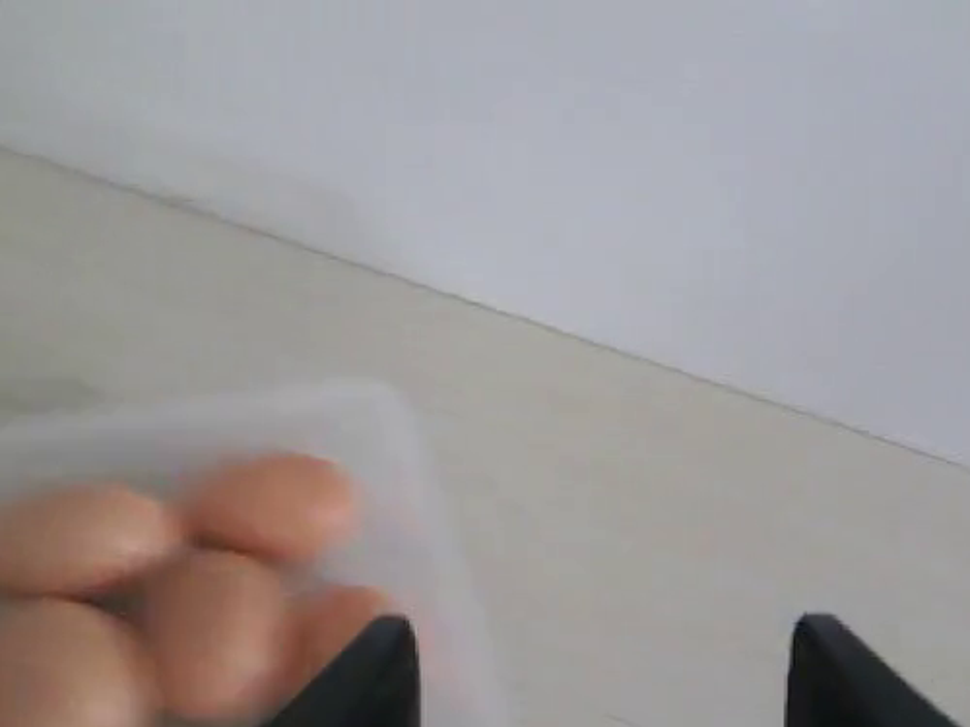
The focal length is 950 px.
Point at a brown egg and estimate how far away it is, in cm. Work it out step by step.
Location: (84, 537)
Edges: (92, 485), (92, 594)
Apparent size = 594 − 485 = 109 px
Real size ≈ 3.6 cm
Depth = focal length × real size / apparent size = 950 × 3.6 / 109 = 31.4 cm
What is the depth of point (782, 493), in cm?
50.1
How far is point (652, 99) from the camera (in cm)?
39.4
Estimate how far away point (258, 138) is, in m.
0.425
